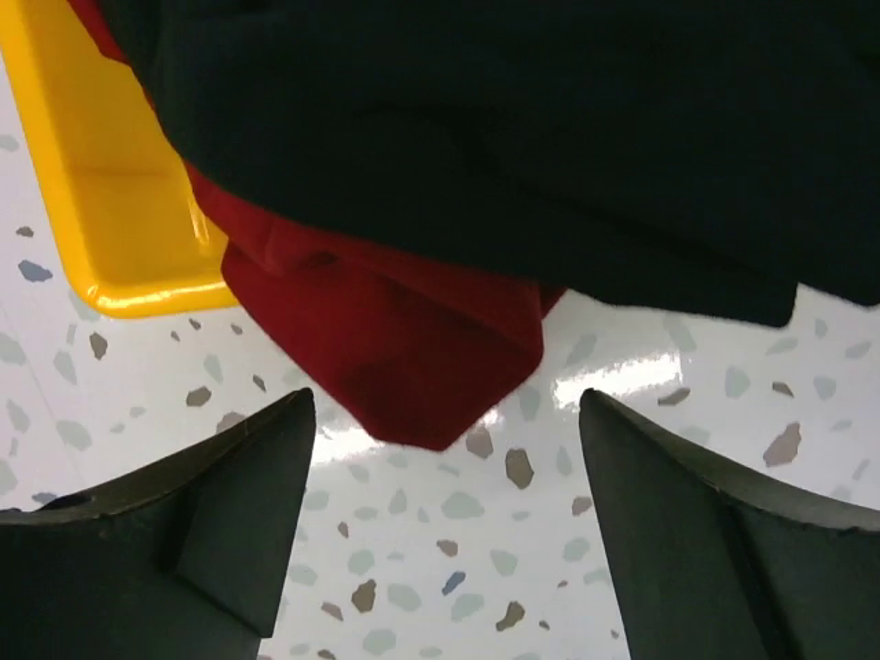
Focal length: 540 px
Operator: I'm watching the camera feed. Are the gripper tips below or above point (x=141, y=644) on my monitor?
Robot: above
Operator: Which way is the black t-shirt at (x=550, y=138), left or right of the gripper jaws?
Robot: right
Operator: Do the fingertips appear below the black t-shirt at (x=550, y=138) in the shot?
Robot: yes
